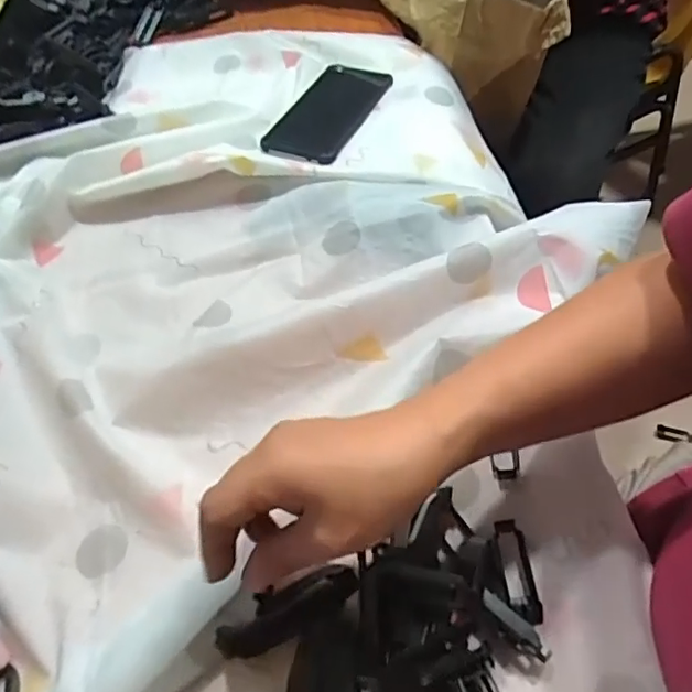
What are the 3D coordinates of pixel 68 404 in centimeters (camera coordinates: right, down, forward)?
(-18.9, 3.9, 42.9)

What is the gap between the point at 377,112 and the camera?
579mm

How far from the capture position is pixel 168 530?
39.0 cm

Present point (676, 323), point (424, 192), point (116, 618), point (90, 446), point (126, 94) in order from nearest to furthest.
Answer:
point (676, 323) → point (116, 618) → point (90, 446) → point (424, 192) → point (126, 94)

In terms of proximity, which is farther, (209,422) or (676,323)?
(209,422)

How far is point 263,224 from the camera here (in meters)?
0.52

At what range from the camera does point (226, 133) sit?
0.56 meters

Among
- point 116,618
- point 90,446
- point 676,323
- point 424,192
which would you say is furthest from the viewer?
point 424,192

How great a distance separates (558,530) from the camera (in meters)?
0.39

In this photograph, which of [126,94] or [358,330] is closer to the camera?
[358,330]

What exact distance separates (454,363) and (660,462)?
205 mm

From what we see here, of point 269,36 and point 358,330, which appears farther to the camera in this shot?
point 269,36

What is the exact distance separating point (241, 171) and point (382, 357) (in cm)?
21.8

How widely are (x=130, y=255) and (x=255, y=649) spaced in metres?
0.33

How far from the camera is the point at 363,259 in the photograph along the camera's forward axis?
48.6 centimetres

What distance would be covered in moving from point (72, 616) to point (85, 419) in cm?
12.0

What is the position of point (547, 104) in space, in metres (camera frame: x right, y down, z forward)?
(0.255, -0.307, 0.759)

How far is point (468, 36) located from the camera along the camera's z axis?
605 millimetres

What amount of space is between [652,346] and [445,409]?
116 millimetres

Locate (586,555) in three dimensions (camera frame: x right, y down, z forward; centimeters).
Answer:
(13.4, 11.6, 35.8)

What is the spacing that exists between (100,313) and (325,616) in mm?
287

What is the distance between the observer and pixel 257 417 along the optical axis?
43.5 cm

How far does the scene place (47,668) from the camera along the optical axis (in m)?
0.35
